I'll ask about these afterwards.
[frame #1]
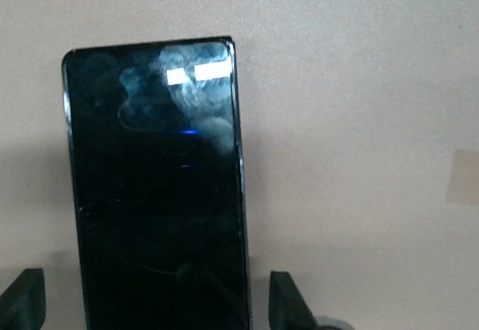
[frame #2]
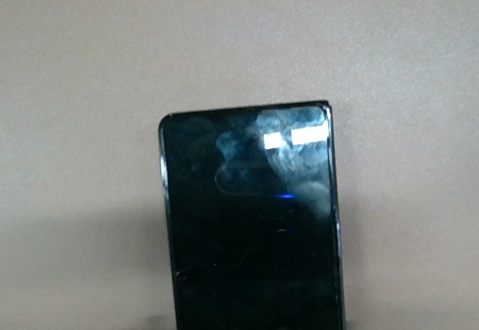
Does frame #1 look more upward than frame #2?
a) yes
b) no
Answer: b
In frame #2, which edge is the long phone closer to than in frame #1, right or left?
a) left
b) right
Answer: b
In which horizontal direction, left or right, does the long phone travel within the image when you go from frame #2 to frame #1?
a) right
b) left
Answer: b
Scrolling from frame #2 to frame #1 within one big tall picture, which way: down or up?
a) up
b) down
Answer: b
